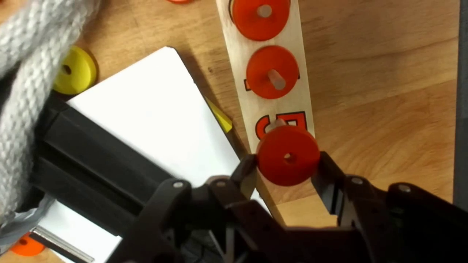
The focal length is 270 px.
Q: need width of the orange-red disc
A: About 3.6 centimetres across.
Q: Quick one: depth of the white board?
A: Roughly 19.5 centimetres from the viewpoint.
Q: Could you figure out which of the orange-red disc and the pale wooden rack is farther away?
A: The farther one is the pale wooden rack.
Q: what is distance between the pale wooden rack seen at [256, 103] and the white board seen at [153, 117]
A: About 7.7 centimetres, straight-line.
